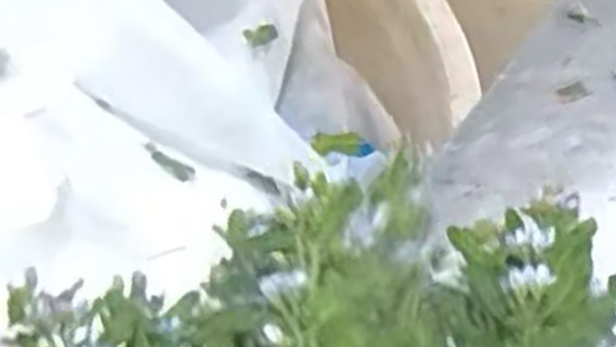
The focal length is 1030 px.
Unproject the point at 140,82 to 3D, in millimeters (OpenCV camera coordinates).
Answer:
(-169, -91, 1059)

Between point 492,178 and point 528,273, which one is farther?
point 492,178

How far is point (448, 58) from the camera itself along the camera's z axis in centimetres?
90.2

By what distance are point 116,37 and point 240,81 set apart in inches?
5.13

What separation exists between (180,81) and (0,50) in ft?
0.584

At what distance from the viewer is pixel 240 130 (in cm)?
106.1

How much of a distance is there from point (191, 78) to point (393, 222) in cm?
56.1

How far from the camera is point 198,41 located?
105.1 centimetres

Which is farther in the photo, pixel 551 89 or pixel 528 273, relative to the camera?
pixel 551 89

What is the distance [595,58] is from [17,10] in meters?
0.612

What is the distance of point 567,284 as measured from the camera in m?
0.523

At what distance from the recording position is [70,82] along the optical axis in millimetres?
1060

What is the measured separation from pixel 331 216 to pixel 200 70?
0.588 m

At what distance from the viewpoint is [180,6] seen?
41.60 inches

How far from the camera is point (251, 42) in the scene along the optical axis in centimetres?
105.8

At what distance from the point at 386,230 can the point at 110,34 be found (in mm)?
595

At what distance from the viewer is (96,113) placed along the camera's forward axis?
1.058 m

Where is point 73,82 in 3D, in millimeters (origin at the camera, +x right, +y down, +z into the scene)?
(-235, -91, 1060)

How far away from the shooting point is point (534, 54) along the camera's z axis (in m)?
0.697

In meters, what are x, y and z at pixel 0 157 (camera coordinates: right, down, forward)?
(-0.297, -0.015, 1.024)
